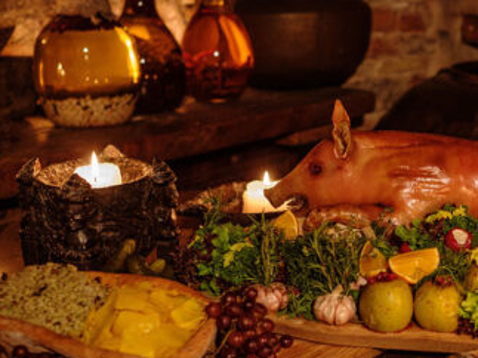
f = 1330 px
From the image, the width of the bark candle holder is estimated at 0.18 m.
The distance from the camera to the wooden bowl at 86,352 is 1.34 m.
